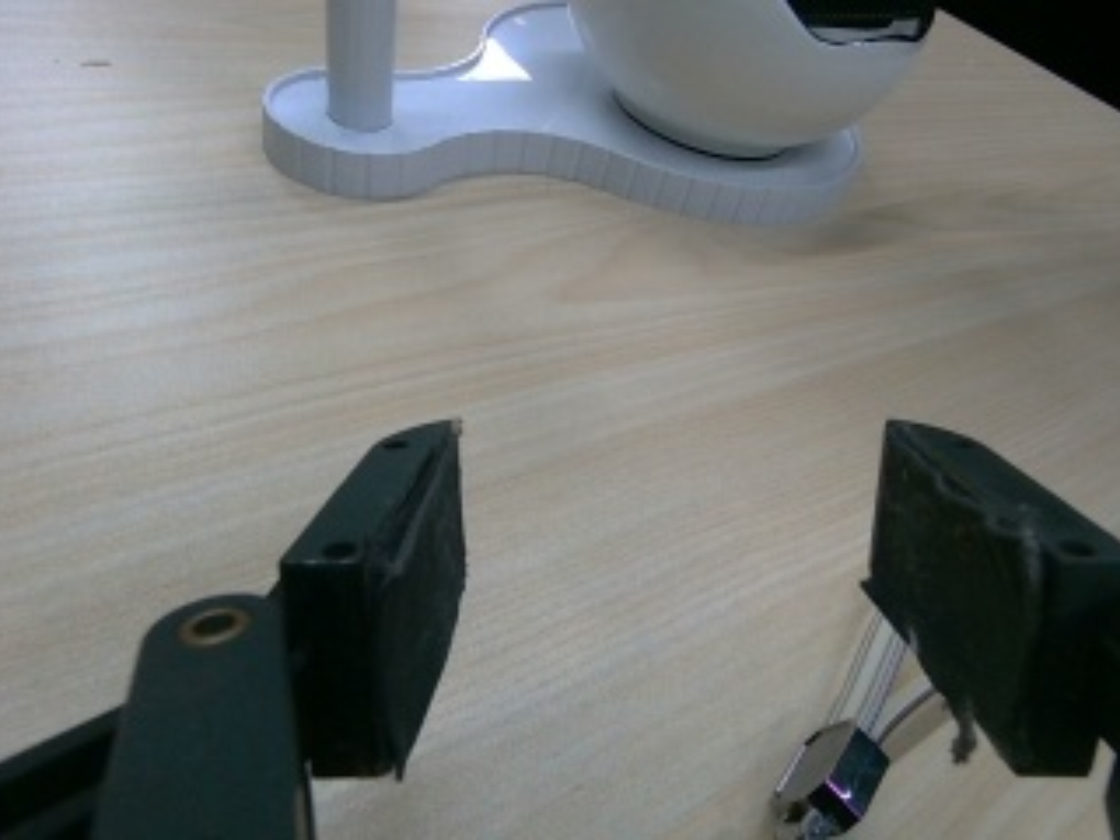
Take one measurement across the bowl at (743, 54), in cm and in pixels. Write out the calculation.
Physical size ≈ 9.9 cm
Edge pixels: (607, 78), (897, 78)
Size in the image = 897 − 607 = 290 px
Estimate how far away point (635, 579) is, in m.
0.162
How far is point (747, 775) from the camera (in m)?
0.138
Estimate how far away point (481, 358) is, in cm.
19.7
